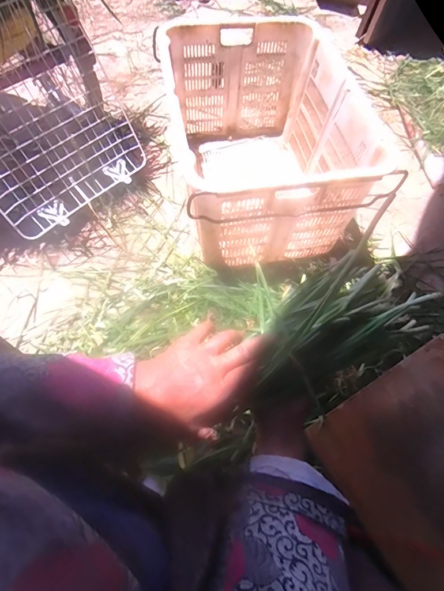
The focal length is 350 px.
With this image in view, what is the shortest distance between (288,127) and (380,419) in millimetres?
1108

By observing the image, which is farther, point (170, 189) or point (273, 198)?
point (170, 189)

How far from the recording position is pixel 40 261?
1031 mm

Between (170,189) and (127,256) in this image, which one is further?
(170,189)

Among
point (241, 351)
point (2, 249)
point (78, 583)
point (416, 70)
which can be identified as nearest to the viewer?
point (78, 583)

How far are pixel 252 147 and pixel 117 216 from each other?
22.52 inches

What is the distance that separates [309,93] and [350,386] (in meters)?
0.968

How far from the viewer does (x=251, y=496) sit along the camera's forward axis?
33.9cm

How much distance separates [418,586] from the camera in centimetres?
47.5

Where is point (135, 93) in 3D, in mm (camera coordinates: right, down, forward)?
(-360, -838, 1456)

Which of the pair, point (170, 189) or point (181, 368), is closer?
point (181, 368)

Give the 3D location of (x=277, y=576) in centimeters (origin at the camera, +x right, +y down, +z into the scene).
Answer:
(4.4, 22.3, 27.8)

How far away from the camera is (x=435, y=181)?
1.279m

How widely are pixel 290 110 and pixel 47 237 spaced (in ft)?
3.098

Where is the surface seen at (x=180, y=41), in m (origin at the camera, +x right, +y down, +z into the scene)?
(-0.126, -0.769, 1.061)

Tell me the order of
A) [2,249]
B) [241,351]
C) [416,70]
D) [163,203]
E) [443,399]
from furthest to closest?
[416,70] → [163,203] → [2,249] → [443,399] → [241,351]

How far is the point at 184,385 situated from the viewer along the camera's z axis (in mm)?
343

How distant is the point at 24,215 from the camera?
36.38 inches

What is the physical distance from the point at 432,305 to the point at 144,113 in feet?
4.108

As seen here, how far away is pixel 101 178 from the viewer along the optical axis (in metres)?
1.025

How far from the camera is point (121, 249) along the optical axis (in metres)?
1.077

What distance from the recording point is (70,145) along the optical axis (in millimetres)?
938

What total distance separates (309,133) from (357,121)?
40.0cm
